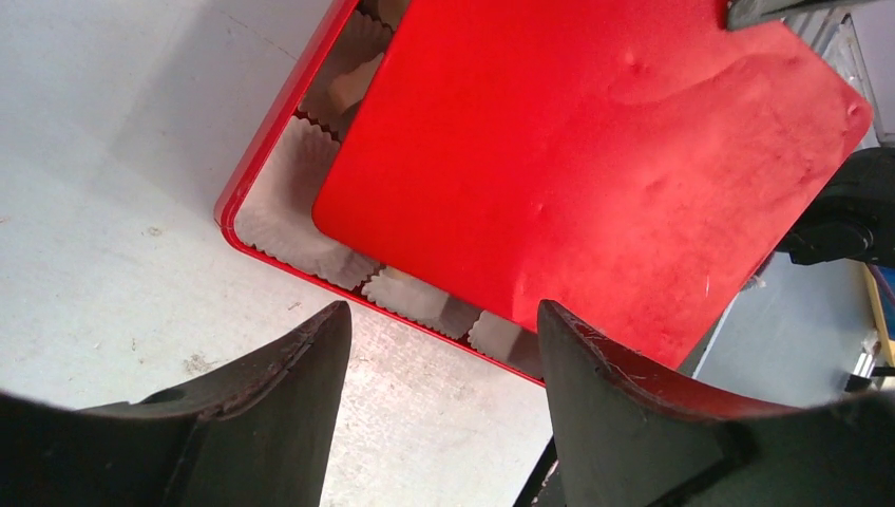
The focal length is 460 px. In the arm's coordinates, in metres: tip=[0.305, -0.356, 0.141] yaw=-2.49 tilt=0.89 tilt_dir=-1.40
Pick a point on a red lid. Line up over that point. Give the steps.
Red lid: at (594, 148)
Going straight down, the gripper lands at: (333, 261)
Error right in the picture ≈ 0.105 m
Error up in the picture ≈ 0.061 m
Picture right, in the arm's axes = (cos(yaw), sin(yaw)) = (cos(-2.49), sin(-2.49)) = (-0.795, -0.606)
Picture up, in the arm's axes = (-sin(yaw), cos(yaw)) = (0.606, -0.795)
Move = error right × picture right + error up × picture up = 0.105 × (-0.795, -0.606) + 0.061 × (0.606, -0.795) = (-0.047, -0.112) m
Target = tip + move = (0.305, -0.356) + (-0.047, -0.112) = (0.258, -0.468) m
Distance to move = √((-0.047)² + (-0.112)²) = 0.121 m
Lined up already (within 0.02 m)? 0.121 ≥ 0.02, so no
